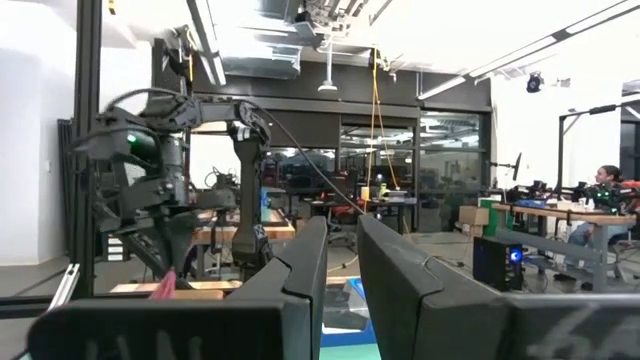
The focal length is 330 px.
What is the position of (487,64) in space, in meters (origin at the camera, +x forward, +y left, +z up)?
(4.360, -2.286, 1.528)

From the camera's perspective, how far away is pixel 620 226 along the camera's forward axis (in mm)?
2414

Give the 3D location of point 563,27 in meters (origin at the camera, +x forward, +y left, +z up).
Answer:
(3.378, -2.578, 1.577)

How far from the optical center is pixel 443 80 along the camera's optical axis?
503.8 centimetres

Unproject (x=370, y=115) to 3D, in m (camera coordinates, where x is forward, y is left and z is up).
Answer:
(4.773, -0.763, 0.910)

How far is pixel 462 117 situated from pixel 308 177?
267.4 centimetres

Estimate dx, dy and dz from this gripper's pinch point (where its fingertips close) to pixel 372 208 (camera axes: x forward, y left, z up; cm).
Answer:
(408.2, -68.5, -37.9)

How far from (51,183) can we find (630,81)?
6565 mm

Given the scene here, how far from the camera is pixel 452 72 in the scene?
4.995 metres

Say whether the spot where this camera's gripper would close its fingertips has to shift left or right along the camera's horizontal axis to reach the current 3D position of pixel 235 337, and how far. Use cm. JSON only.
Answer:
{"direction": "left", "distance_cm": 2.0}

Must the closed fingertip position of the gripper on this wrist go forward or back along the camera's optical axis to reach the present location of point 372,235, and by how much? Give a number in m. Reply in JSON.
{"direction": "back", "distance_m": 0.021}

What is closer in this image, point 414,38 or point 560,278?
point 560,278

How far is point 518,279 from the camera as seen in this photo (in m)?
2.885

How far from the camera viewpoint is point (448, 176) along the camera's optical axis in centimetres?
502.9

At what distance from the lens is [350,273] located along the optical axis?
132.24 inches

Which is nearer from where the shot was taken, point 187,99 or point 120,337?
point 120,337

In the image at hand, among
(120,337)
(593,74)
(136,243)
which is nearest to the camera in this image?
(120,337)

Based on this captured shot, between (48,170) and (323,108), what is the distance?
129.38 inches

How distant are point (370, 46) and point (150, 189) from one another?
4.178 meters

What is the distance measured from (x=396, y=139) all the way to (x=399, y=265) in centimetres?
496.4

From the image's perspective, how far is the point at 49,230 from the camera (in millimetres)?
3405

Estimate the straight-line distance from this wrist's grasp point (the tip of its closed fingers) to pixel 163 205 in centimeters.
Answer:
41.4

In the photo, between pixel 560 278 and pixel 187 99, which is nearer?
pixel 187 99

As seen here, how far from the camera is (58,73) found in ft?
11.367

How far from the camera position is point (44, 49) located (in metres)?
3.329

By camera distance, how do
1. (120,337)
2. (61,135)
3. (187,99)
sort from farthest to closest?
(61,135) > (187,99) > (120,337)

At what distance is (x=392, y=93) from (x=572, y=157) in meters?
2.383
